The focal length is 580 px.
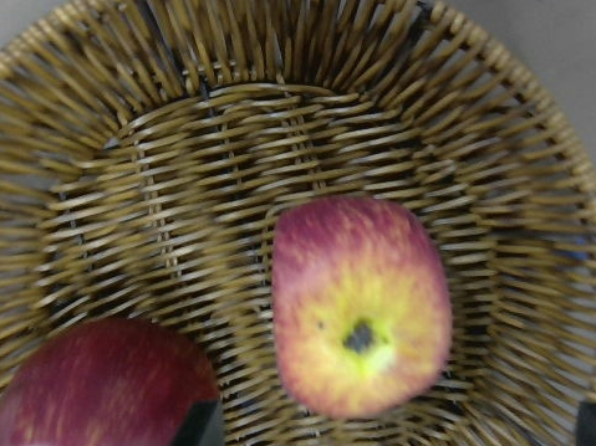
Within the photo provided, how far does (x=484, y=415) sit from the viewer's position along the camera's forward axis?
0.234 m

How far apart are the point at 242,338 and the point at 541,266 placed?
0.396 ft

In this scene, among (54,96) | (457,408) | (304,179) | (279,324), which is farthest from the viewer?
(457,408)

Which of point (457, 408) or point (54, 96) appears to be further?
point (457, 408)

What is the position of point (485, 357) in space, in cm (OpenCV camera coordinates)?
(7.8, 5.6, 23.5)

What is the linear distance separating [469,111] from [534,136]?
0.078 feet

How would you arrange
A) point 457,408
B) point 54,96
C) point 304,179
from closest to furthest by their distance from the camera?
point 54,96 < point 304,179 < point 457,408

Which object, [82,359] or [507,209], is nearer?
[82,359]

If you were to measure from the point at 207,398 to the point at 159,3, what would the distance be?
0.129m

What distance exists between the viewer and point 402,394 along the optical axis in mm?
171

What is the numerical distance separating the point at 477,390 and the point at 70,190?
0.180 metres

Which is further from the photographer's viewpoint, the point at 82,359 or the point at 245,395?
the point at 245,395

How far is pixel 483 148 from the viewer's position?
8.11 inches

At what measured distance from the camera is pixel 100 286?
0.751ft

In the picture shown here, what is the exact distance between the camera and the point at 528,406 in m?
0.222

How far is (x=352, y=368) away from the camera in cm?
16.7

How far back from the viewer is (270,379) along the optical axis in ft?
0.785

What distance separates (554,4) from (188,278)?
175mm

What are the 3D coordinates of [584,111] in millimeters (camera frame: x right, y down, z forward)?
(112, -44, 220)

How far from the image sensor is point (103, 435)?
16.9 centimetres

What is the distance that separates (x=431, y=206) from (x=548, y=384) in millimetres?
82

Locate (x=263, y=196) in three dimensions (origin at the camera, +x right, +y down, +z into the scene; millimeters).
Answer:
(-13, -10, 222)

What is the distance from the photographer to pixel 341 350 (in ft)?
0.546
